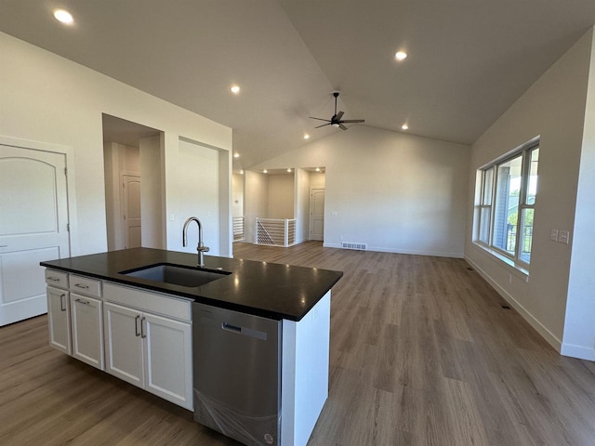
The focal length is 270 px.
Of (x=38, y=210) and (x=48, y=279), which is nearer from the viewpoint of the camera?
(x=48, y=279)

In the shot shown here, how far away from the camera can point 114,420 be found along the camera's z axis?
1708 millimetres

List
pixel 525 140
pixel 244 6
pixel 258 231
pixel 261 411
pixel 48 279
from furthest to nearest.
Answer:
1. pixel 258 231
2. pixel 525 140
3. pixel 244 6
4. pixel 48 279
5. pixel 261 411

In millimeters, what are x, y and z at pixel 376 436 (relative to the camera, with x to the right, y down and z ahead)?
(470, 1276, 1628)

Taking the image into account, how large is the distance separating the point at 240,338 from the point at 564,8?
3.37 m

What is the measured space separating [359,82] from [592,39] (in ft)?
9.47

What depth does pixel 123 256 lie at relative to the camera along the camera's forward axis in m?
2.46

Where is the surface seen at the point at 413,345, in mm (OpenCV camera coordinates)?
(1146, 1210, 2695)

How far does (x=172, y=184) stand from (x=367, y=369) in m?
4.29

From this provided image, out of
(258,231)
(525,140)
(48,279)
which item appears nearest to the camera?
(48,279)

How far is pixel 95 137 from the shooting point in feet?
11.9

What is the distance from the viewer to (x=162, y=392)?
67.1 inches

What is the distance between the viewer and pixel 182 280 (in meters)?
2.23

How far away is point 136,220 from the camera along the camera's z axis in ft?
20.0

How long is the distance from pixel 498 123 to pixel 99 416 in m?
6.23

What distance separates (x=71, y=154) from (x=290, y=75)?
3375 millimetres

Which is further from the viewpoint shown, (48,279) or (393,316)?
(393,316)

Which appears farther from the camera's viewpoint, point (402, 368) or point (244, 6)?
point (244, 6)

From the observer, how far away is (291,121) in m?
6.62

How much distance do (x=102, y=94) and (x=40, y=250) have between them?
2148 mm

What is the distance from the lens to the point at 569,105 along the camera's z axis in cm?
257

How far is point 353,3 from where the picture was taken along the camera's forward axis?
8.70 feet

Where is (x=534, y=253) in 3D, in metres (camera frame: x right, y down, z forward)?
(2.74, 0.35, 3.15)
